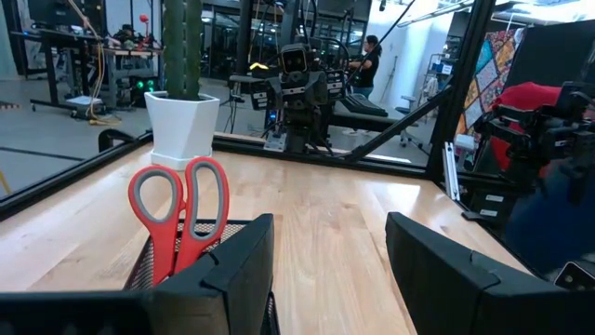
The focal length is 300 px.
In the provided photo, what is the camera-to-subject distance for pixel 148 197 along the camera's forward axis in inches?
19.05

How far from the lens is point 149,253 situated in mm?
360

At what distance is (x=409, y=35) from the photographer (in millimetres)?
4761

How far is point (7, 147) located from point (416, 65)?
521.7 cm

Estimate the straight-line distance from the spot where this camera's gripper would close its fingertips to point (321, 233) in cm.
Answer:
36.7

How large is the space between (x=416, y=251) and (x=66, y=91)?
5.26 metres

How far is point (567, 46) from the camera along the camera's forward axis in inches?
105.80

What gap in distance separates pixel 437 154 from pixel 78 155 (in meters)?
3.00

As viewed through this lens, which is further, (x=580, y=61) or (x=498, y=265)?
(x=580, y=61)

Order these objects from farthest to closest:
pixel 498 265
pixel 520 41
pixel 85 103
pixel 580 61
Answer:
pixel 85 103, pixel 520 41, pixel 580 61, pixel 498 265

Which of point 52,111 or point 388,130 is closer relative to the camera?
point 388,130

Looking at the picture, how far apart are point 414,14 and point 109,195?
212.29 inches

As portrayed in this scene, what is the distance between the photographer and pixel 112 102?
4205mm

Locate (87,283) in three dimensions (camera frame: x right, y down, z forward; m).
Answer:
(-0.217, 0.115, 0.304)

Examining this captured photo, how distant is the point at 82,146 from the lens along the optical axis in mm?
2879

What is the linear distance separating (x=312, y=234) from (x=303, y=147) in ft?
1.18

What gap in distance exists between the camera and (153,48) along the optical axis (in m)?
4.78

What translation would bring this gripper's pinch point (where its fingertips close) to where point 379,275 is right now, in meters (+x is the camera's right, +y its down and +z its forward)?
(0.094, 0.118, 0.280)

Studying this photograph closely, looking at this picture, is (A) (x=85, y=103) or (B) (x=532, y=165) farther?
(A) (x=85, y=103)

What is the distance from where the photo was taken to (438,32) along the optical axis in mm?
4661

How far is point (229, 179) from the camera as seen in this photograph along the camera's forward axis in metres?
0.61

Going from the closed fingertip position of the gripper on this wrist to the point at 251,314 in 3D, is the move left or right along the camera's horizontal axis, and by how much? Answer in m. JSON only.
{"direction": "left", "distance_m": 0.022}

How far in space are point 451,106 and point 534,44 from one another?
3.25 metres

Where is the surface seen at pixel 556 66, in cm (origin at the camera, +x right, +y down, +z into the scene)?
(237.0, -96.1, 274.7)

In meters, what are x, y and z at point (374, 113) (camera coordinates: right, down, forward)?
(0.314, -0.243, 1.272)

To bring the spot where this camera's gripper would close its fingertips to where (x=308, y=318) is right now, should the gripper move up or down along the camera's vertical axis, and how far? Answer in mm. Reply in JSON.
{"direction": "down", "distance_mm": 133}

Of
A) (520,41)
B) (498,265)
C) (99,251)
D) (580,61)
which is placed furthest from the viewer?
(520,41)
